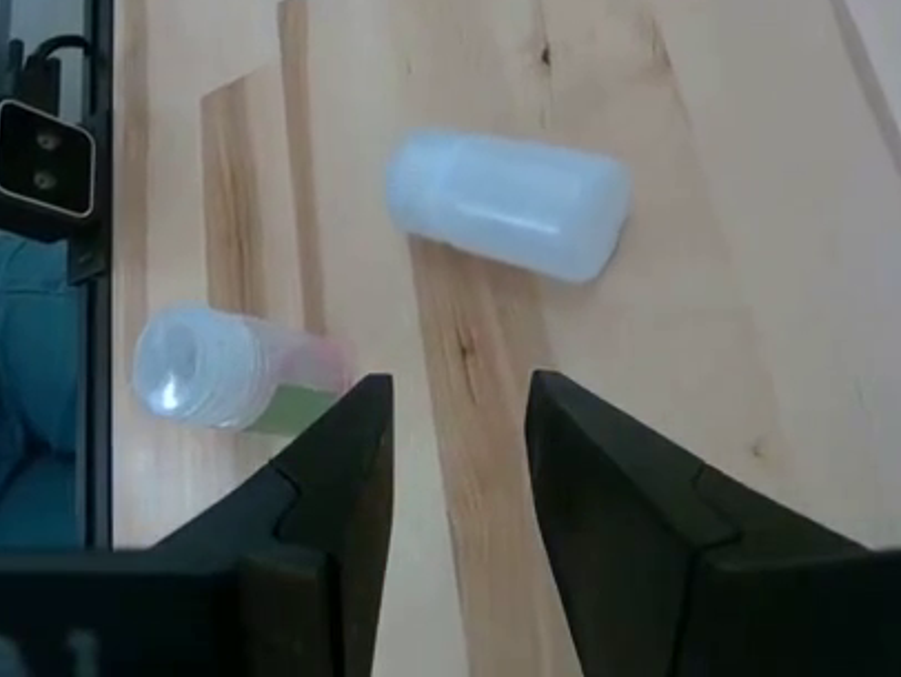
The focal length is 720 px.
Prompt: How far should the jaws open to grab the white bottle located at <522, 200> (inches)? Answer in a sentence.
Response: The physical width of the white bottle located at <522, 200> comes out to 1.2 inches.

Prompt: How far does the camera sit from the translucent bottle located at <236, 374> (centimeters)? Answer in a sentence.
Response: Looking through the camera, the translucent bottle located at <236, 374> is about 19.1 centimeters away.

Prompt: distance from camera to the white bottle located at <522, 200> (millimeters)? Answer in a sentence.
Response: Seen from the camera, the white bottle located at <522, 200> lies at a depth of 184 millimeters.

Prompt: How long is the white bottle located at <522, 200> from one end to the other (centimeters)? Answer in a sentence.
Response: The longest side of the white bottle located at <522, 200> is approximately 6.6 centimeters.

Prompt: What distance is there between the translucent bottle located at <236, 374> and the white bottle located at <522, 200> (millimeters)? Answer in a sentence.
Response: In the real scene, the translucent bottle located at <236, 374> and the white bottle located at <522, 200> are separated by 87 millimeters, point to point.

